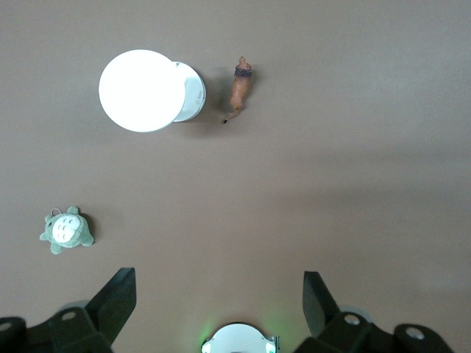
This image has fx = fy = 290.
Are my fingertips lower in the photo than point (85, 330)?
no
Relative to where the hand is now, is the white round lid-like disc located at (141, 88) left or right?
left
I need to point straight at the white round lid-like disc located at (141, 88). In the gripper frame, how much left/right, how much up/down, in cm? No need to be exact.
12 centimetres to the left; 17 centimetres up
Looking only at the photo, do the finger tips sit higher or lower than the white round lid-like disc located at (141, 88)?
lower
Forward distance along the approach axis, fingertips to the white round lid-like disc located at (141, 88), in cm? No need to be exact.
24 centimetres
